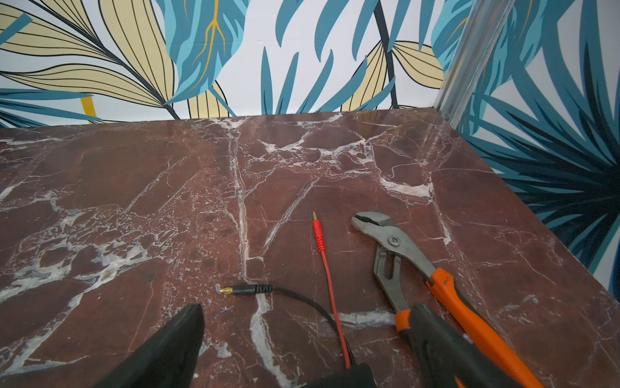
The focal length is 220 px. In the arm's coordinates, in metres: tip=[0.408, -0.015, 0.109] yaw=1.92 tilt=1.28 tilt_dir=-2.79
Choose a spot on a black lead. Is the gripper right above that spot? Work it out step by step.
Black lead: at (247, 290)
Where the gripper would land: (306, 366)
Offset right in the picture ≈ -0.051 m
Offset up in the picture ≈ 0.049 m
Picture right, in the arm's axes = (cos(yaw), sin(yaw)) = (cos(1.92), sin(1.92)) = (-0.342, 0.940)
Picture up, in the arm's axes = (-sin(yaw), cos(yaw)) = (-0.940, -0.342)
Move = offset right × picture right + offset up × picture up = -0.051 × (-0.342, 0.940) + 0.049 × (-0.940, -0.342) = (-0.029, -0.065) m
New position = tip + move = (0.408, -0.015) + (-0.029, -0.065) = (0.379, -0.080) m
Distance to move = √((-0.029)² + (-0.065)²) = 0.071 m
Lined up (within 0.02 m)? 0.071 ≥ 0.02, so no
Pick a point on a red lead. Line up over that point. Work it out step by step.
Red lead: at (318, 235)
Where the gripper would land: (306, 366)
Offset right in the picture ≈ 0.013 m
Offset up in the picture ≈ 0.101 m
Picture right, in the arm's axes = (cos(yaw), sin(yaw)) = (cos(1.92), sin(1.92)) = (-0.342, 0.940)
Picture up, in the arm's axes = (-sin(yaw), cos(yaw)) = (-0.940, -0.342)
Move = offset right × picture right + offset up × picture up = 0.013 × (-0.342, 0.940) + 0.101 × (-0.940, -0.342) = (-0.099, -0.022) m
New position = tip + move = (0.408, -0.015) + (-0.099, -0.022) = (0.309, -0.037) m
Distance to move = √((-0.099)² + (-0.022)²) = 0.101 m
Lined up before the move (within 0.02 m)? 0.101 ≥ 0.02, so no
